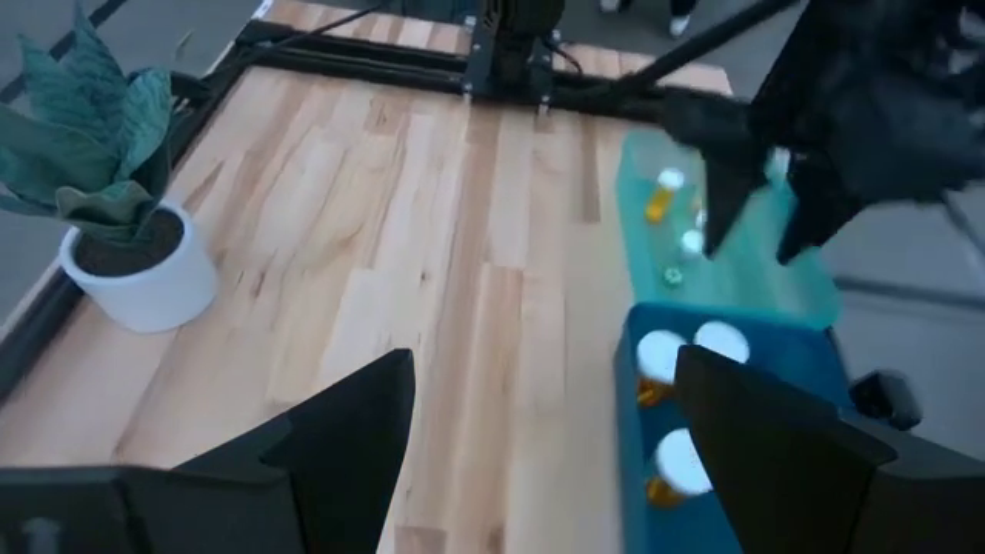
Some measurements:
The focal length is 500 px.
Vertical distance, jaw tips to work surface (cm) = 32.3
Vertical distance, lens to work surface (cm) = 42.0
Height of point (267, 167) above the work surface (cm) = 0.0
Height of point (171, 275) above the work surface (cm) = 6.1
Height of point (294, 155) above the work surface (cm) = 0.0
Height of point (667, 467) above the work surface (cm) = 7.0
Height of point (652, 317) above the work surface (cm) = 6.3
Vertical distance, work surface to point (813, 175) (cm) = 22.8
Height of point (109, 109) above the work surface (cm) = 17.5
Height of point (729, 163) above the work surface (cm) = 24.8
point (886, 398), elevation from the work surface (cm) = 5.2
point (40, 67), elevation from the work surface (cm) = 20.9
